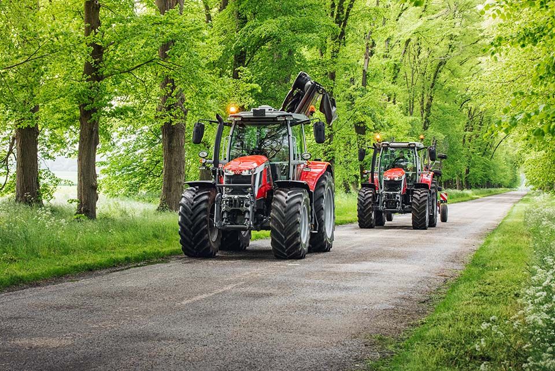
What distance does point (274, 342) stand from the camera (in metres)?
5.74

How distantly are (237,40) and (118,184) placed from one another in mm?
10655

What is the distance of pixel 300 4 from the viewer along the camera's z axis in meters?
24.4

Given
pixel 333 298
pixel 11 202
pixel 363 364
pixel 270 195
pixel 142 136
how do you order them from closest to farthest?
1. pixel 363 364
2. pixel 333 298
3. pixel 270 195
4. pixel 11 202
5. pixel 142 136

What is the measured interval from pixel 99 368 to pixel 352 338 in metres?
2.43

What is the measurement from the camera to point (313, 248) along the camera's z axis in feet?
44.1

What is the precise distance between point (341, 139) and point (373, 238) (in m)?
17.3

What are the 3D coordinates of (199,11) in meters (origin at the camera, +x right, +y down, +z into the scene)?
(-3.46, -7.69, 26.73)

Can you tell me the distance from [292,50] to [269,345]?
19539 mm

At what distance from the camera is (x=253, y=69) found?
25016 millimetres

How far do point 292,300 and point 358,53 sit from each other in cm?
2765

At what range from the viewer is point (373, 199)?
20422mm

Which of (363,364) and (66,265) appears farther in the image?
(66,265)

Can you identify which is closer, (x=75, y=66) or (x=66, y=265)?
(x=66, y=265)

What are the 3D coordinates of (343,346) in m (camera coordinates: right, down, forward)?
(0.61, 1.50, 5.66)

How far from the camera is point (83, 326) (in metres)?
6.26

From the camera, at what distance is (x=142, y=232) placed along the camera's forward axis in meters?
13.8

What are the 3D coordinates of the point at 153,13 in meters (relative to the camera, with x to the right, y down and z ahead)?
(-3.70, -5.13, 18.06)

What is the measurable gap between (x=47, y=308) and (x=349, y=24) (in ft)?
89.3

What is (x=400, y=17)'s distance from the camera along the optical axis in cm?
4253

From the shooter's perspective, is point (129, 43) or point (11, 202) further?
point (11, 202)

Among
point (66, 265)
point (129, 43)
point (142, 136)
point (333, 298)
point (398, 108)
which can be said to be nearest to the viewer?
point (333, 298)

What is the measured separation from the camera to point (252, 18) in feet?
79.9
